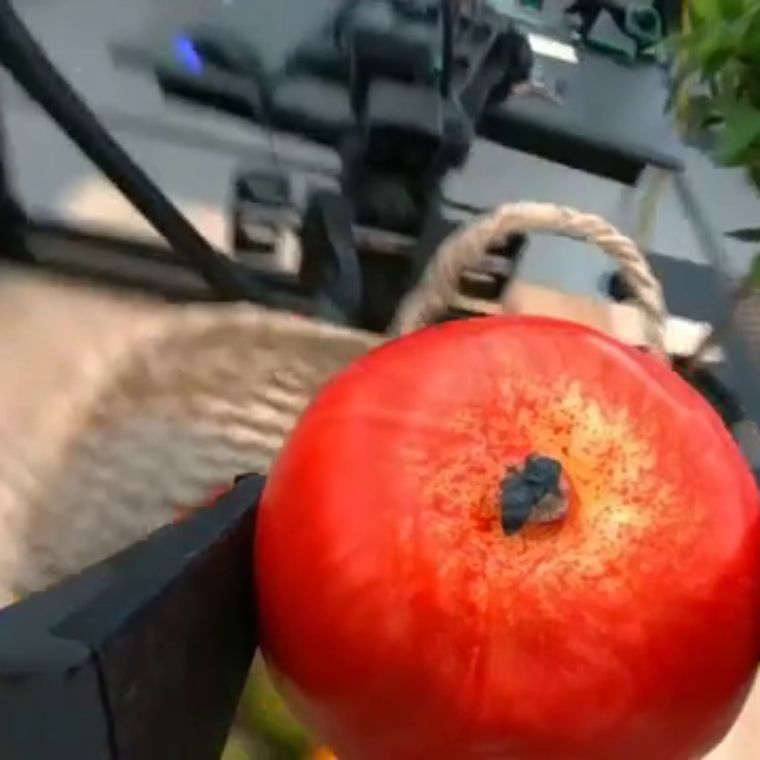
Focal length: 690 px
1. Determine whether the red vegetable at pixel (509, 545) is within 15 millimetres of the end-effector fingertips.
no
